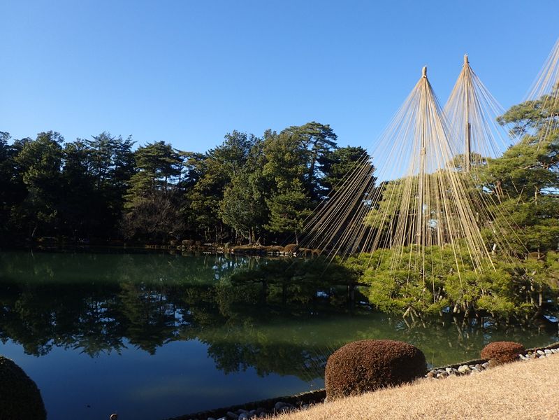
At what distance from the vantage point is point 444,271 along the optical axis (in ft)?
30.0

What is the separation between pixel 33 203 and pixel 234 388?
28275mm

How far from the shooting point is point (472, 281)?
336 inches

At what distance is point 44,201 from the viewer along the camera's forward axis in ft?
92.7

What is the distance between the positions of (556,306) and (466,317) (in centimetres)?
299

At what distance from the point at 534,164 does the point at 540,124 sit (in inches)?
56.8

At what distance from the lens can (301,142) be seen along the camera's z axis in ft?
99.8

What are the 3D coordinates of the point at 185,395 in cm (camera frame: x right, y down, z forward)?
(-121, 238, 501)

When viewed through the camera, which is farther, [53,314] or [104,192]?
[104,192]

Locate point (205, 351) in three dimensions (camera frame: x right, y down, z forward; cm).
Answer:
(-133, 251, 696)

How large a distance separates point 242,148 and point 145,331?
2771cm

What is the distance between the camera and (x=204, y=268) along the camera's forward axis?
1944cm

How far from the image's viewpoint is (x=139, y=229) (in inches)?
1191

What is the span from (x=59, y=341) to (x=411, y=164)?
271 inches

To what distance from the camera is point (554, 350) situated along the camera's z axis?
6293 mm

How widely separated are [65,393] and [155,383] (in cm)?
110

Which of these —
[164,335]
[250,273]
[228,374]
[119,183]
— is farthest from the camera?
[119,183]

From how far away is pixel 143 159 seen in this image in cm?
3250

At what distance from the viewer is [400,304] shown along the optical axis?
851 centimetres

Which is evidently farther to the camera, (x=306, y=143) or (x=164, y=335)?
(x=306, y=143)

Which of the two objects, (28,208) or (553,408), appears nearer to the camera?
(553,408)

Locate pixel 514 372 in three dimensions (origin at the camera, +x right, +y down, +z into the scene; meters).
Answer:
(2.48, 1.71, 4.12)

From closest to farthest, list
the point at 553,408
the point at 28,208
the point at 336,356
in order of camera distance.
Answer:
the point at 553,408
the point at 336,356
the point at 28,208
